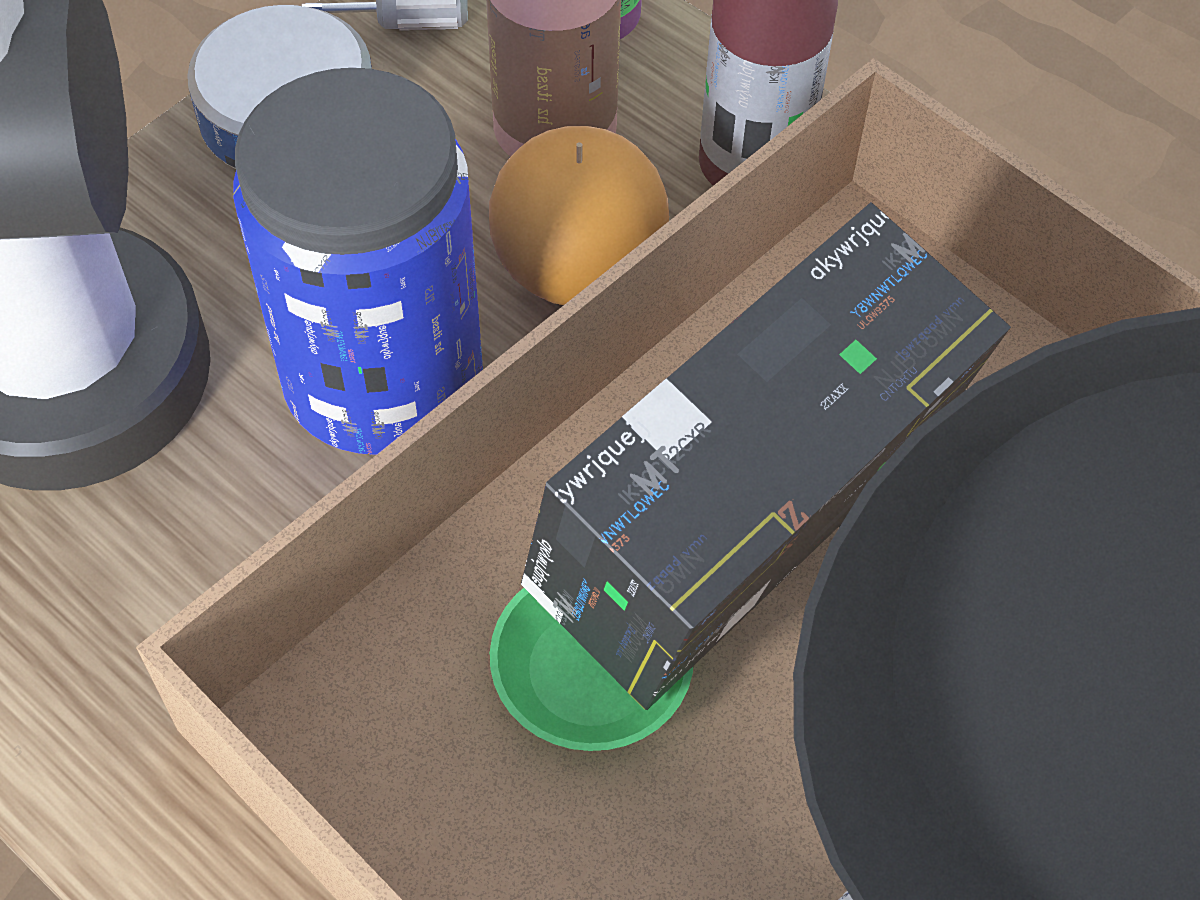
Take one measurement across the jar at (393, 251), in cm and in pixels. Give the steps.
Actual span ≈ 8.4 cm
Endpoints: (256, 285), (471, 232)
Span in pixels = √((471 − 256)² + (285 − 232)²) = 221 px
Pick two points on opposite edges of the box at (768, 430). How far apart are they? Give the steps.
Actual span ≈ 19.4 cm
Endpoints: (564, 627), (941, 265)
Span in pixels = √((941 − 564)² + (627 − 265)²) = 523 px
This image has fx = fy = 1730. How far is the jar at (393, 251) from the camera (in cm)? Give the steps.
Distance from the camera = focal length × actual span / span in pixels = 1730 × 8.4 / 221 = 65.8 cm
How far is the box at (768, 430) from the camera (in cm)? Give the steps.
Distance from the camera = focal length × actual span / span in pixels = 1730 × 19.4 / 523 = 64.2 cm
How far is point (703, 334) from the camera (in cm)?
76.6
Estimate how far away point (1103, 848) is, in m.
0.546
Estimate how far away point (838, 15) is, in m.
2.119
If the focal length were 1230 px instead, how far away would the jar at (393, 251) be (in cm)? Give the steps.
Distance from the camera = focal length × actual span / span in pixels = 1230 × 8.4 / 221 = 46.8 cm
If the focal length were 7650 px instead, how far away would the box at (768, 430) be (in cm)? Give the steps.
Distance from the camera = focal length × actual span / span in pixels = 7650 × 19.4 / 523 = 283.8 cm
